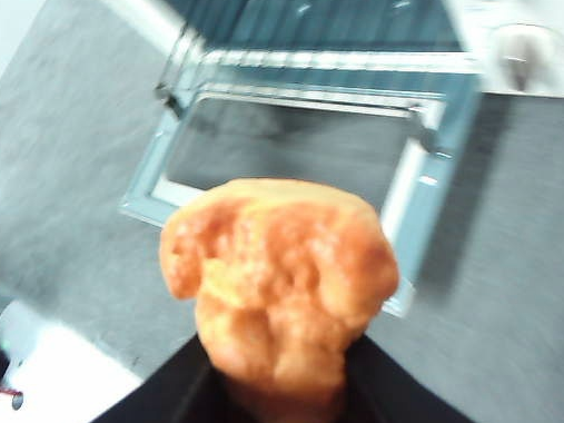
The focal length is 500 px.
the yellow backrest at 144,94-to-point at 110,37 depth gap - Not in frame.
depth to the point at 260,123 - 0.470 m.
